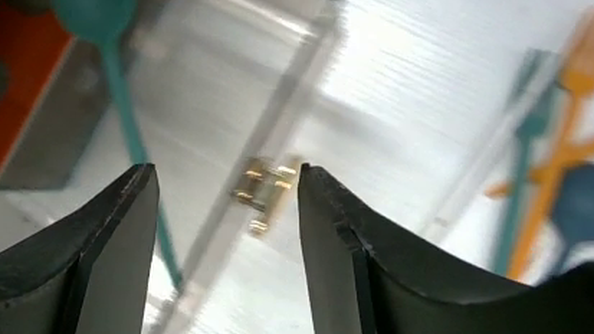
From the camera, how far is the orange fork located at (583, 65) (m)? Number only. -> 0.314
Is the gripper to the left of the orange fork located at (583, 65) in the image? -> Yep
